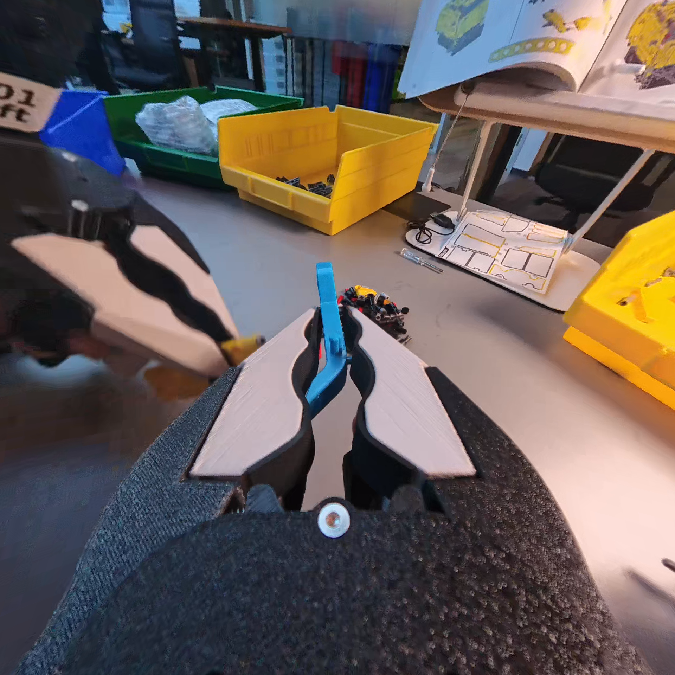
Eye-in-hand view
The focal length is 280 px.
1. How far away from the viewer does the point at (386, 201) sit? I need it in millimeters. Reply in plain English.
Relative to the camera, the point at (386, 201) sits at a depth of 466 millimeters.
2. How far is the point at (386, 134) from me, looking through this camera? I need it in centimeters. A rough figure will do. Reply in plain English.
The point at (386, 134) appears at a camera distance of 52 centimeters.
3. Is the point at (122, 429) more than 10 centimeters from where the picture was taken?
Yes
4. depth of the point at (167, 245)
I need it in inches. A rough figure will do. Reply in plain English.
The estimated depth of the point at (167, 245) from the camera is 6 inches.
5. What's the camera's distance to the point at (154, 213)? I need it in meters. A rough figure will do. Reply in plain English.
The estimated depth of the point at (154, 213) from the camera is 0.17 meters.
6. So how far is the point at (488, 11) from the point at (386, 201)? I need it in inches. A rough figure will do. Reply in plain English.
The point at (386, 201) lies at a distance from the point at (488, 11) of about 9 inches.
